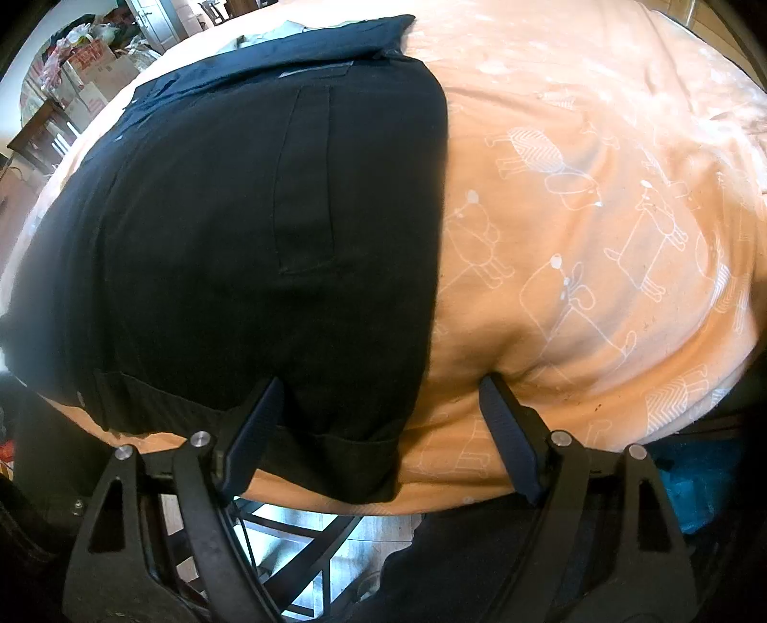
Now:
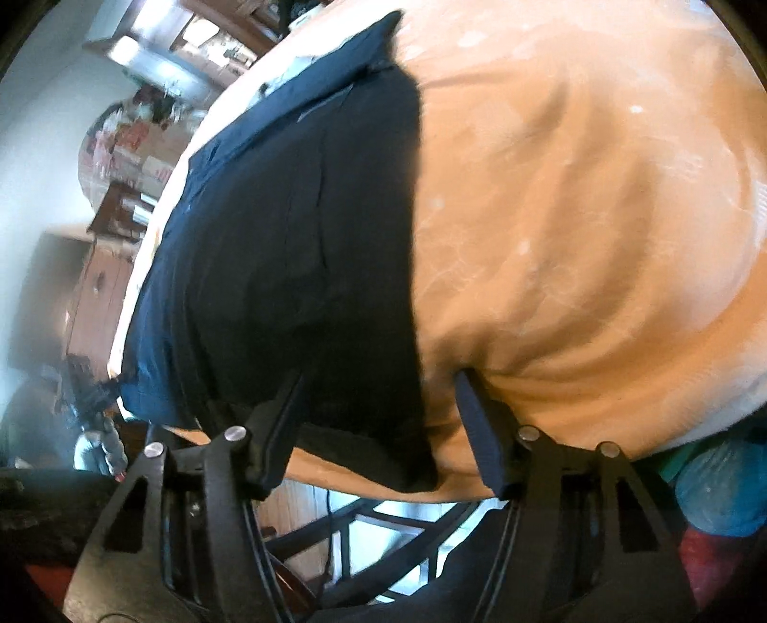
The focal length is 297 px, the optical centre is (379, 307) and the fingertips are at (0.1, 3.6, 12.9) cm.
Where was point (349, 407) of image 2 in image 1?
[337, 402]
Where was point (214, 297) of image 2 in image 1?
[145, 230]
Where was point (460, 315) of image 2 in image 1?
[493, 312]
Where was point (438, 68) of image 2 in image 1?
[460, 79]
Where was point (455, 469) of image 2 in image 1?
[420, 477]
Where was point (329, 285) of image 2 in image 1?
[338, 244]
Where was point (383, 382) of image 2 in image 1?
[390, 375]
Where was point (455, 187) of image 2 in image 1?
[490, 188]
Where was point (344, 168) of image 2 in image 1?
[358, 129]
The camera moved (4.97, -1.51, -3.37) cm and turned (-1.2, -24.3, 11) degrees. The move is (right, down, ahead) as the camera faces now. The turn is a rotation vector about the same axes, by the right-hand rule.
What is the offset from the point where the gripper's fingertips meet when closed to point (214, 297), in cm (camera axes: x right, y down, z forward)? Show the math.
Match in image 1: (145, 230)
Lens distortion: too large to triangulate
Depth by eye ≈ 21.2 cm
Right of the camera ≈ -13.2 cm
Down from the camera ≈ -0.8 cm
From the fingertips = (right, down, depth) - fingertips = (-13.2, -0.8, 21.2) - (0.1, 3.6, 12.9) = (-13.3, -4.4, 8.3) cm
Would closing now pinch that exact spot? no
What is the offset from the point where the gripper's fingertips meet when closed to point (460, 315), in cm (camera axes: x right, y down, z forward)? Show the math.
Match in image 1: (493, 312)
Lens distortion: small
Corrected for the turn = (493, 312) rotated by (1.2, 24.3, -11) degrees = (676, 262)
Shift in x = 676 - 460 = 216 px
Pixels from centre = 676 - 379 = 297 px
Depth = (focal length * move right - pixels from centre * move ahead) / shift = (297 * 4.97 - 297 * (-3.37)) / 216 = (1476.09 - (-1000.89)) / 216 = 2476.98 / 216 = 11.5 cm
Right of the camera = (x - centre x) * depth / focal length = (460 - 379) * 11.5 / 297 = 3.1 cm
Down from the camera = (y - centre y) * depth / focal length = (315 - 307) * 11.5 / 297 = 0.3 cm
From the fingertips = (right, down, depth) - fingertips = (3.1, 0.3, 11.5) - (0.1, 3.6, 12.9) = (3.0, -3.3, -1.4) cm
Would closing now pinch that exact spot? no
